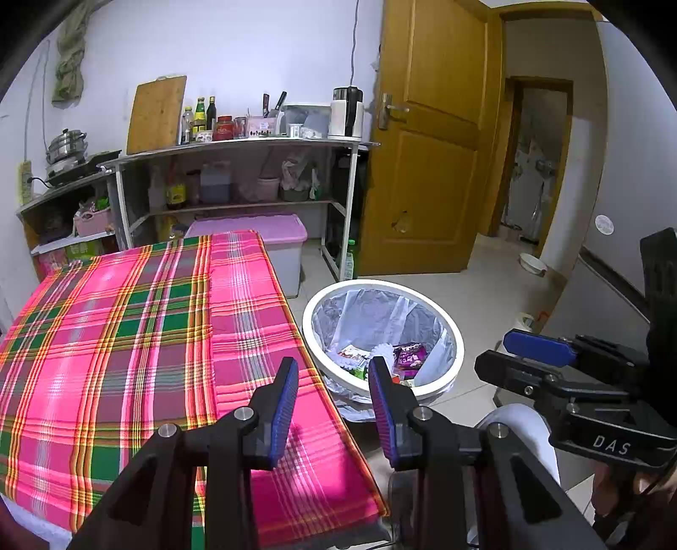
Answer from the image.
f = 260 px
distance from camera to the spot at <522, 275>? Answer: 177.4 cm.
Quick one: depth of the spot at <380, 509>? Answer: 14.4 cm.
Can you tell how far the spot at <298, 208> is from the camera? Answer: 144.4 cm.
Estimate, in the real 3D scene, the distance from the spot at <367, 199> to the spot at <380, 509>. Answer: 123.1 cm.
Checking: how far is the spot at <367, 199> from my camera right now? Answer: 119.5 cm.
Taking 50 cm as the threshold, is the spot at <173, 205> beyond it from the camera? Reply YES or NO. Answer: YES.
How far off is the spot at <298, 208> from the spot at <144, 318>? Answer: 127.8 cm.
Where along the depth axis is the spot at <357, 256>, counting from the camera? Answer: 133.6 cm.
